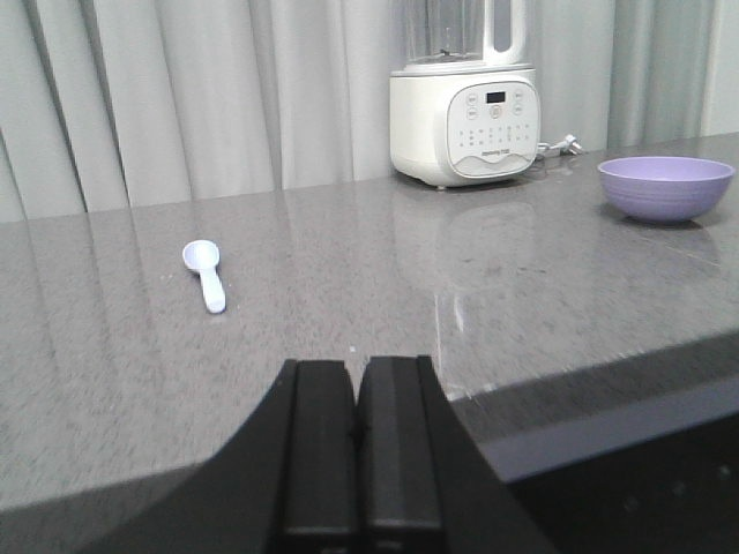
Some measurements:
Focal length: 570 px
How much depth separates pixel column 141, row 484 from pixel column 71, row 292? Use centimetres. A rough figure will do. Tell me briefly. Roughly 25 cm.
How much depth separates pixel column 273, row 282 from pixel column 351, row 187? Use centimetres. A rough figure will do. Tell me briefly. Roughly 37 cm.
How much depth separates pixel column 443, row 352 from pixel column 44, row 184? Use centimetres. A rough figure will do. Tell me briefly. Roughly 43 cm.
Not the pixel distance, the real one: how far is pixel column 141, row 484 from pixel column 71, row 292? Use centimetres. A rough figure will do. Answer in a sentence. I'd say 31 cm.
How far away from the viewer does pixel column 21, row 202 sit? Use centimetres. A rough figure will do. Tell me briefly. Roughly 83 cm.
